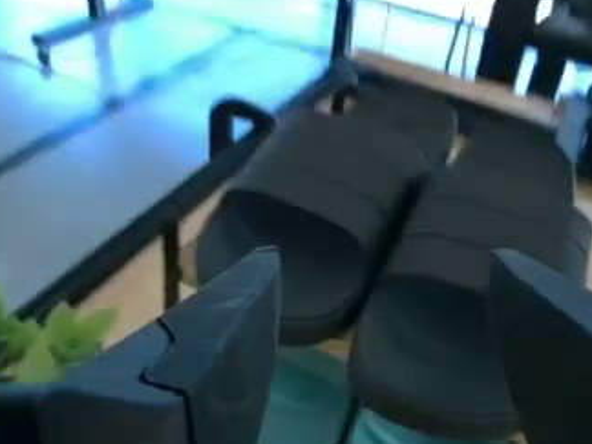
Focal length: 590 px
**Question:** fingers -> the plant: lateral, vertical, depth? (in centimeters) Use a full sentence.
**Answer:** To touch the plant, the robot must shift its gripper 17.9 cm left, 13.0 cm down and 15.3 cm forward.

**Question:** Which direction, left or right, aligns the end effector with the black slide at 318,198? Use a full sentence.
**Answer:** The side of the gripper that the black slide at 318,198 is on is the left.

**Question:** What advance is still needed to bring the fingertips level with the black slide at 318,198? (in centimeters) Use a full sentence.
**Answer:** Depth-wise, along the approach, the black slide at 318,198 lies in front of the fingers by 17.2 cm.

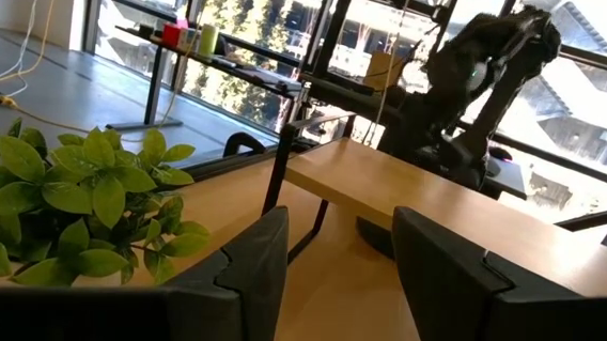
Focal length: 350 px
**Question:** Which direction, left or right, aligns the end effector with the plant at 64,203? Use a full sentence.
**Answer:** The side of the gripper that the plant at 64,203 is on is the left.

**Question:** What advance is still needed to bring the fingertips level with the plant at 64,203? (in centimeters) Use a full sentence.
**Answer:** Depth-wise, along the approach, the plant at 64,203 lies in front of the fingers by 6.1 cm.

